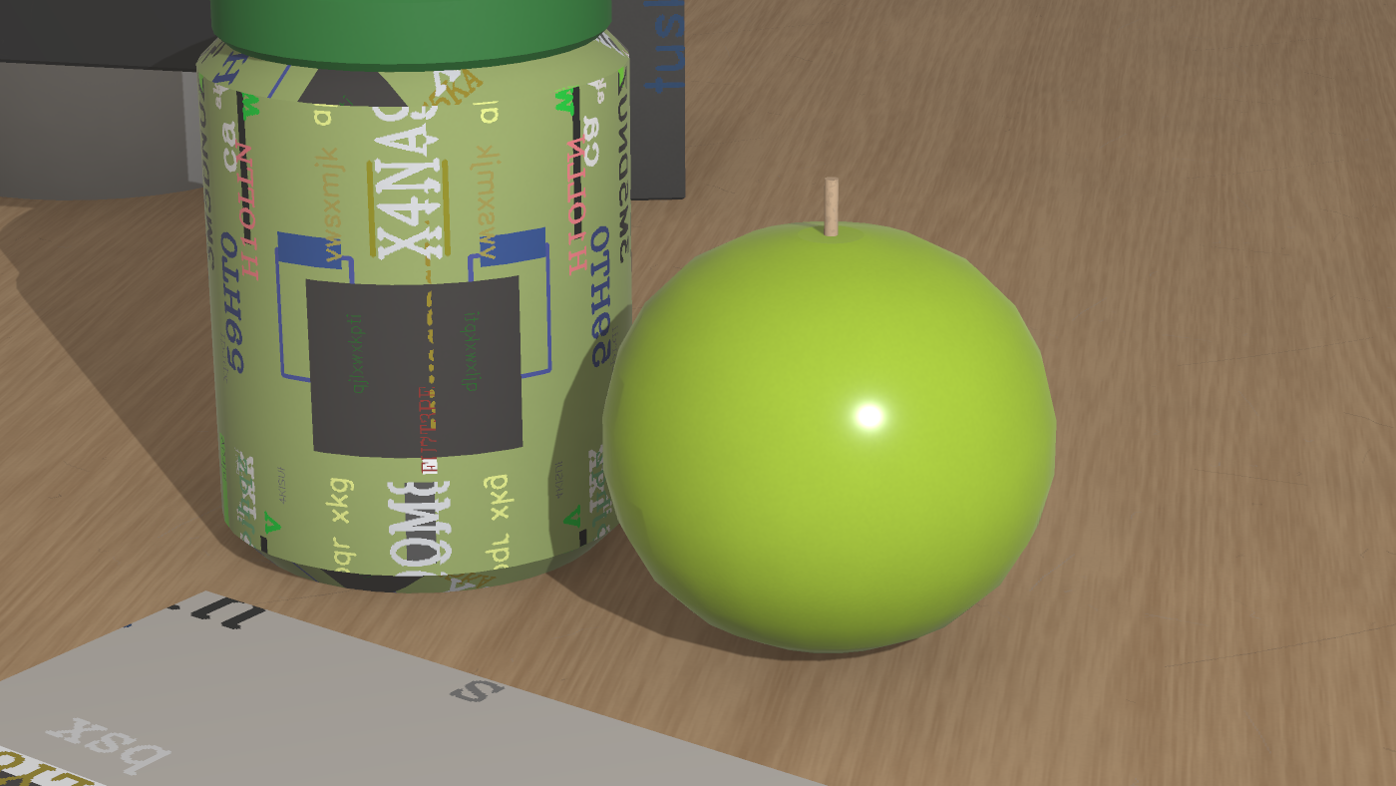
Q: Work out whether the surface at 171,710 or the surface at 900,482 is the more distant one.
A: The surface at 900,482 is more distant.
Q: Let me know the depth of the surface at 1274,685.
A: 0.524 meters from the camera.
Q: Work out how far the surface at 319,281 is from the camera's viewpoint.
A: That's 0.541 meters.
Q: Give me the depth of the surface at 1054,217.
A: 0.816 meters, roughly.
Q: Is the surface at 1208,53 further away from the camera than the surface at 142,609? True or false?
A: True
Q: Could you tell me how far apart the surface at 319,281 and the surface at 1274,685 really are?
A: 0.186 meters
